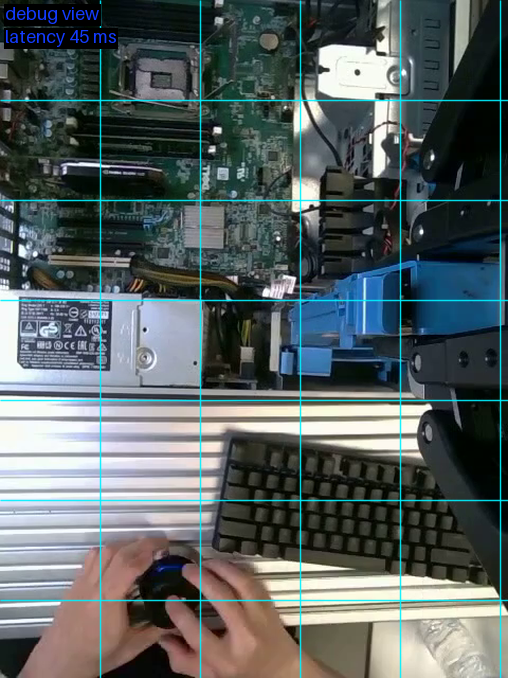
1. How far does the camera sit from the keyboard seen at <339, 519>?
46 centimetres
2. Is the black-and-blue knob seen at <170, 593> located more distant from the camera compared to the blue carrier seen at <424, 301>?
Yes
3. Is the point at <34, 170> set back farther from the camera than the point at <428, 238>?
Yes
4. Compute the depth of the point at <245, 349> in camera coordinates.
37 centimetres
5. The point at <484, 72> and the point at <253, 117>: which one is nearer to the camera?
The point at <484, 72>
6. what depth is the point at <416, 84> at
38 centimetres
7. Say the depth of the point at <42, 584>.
46 centimetres
